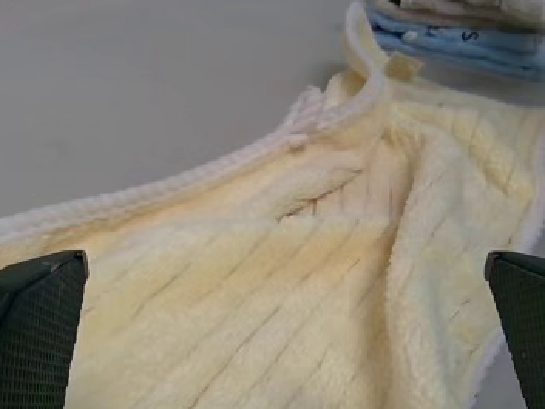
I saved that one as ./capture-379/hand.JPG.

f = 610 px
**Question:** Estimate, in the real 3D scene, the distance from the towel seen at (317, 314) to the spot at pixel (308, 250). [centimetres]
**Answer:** 3.3

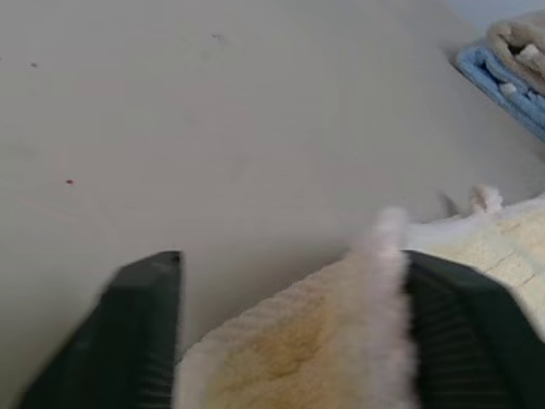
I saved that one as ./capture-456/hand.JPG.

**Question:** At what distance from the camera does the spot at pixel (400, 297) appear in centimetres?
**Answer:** 8.8

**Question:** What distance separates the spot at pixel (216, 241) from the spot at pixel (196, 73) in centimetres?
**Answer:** 10.0

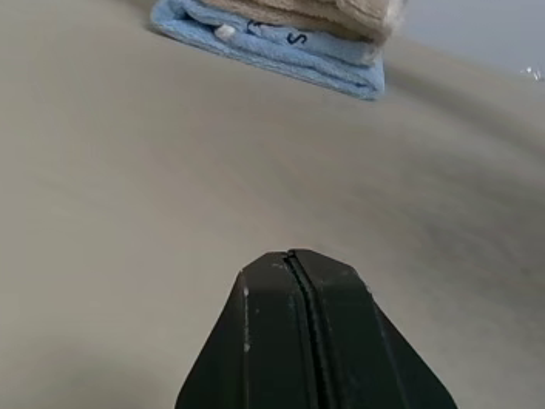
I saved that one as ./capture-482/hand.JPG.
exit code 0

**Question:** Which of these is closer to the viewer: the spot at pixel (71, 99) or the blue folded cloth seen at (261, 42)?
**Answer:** spot at pixel (71, 99)

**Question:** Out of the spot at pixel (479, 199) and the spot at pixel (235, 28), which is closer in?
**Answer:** spot at pixel (479, 199)

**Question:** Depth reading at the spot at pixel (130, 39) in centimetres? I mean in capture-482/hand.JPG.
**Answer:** 36.9

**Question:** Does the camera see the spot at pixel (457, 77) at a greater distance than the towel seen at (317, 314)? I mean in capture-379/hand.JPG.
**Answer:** Yes

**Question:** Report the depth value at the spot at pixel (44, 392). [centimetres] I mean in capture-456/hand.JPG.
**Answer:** 6.8

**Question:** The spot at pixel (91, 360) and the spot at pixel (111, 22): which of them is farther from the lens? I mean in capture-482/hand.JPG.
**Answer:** spot at pixel (111, 22)

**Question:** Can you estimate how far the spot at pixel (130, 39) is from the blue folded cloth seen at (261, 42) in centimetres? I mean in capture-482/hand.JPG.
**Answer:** 8.3

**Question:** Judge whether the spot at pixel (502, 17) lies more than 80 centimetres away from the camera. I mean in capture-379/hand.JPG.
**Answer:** No

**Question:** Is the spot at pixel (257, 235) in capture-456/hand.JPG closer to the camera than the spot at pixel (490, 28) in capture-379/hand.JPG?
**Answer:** Yes

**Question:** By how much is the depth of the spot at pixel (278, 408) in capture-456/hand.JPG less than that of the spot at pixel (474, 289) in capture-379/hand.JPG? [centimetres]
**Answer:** 9.9

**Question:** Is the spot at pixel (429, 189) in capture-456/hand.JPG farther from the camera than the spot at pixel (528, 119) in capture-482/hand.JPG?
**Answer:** No

